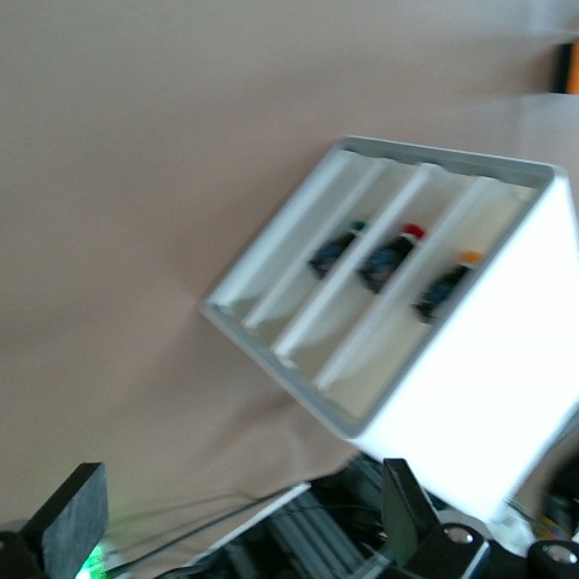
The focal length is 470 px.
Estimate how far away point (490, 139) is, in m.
0.745
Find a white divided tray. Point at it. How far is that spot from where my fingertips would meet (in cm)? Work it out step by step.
Where the fingertips would meet: at (247, 471), depth ~ 16.4 cm
White divided tray: at (463, 395), depth ~ 41.4 cm
Ahead = object depth - fingertip depth = 41.4 - 16.4 = 25.0 cm
Right of the fingertips ~ 17.7 cm
Down from the fingertips ~ 2.7 cm
Straight-line distance = sqrt(ahead**2 + right**2 + down**2) = sqrt(25.0**2 + 17.7**2 + 2.7**2) = 30.8 cm
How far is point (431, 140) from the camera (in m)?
0.676
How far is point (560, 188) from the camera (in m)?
0.377
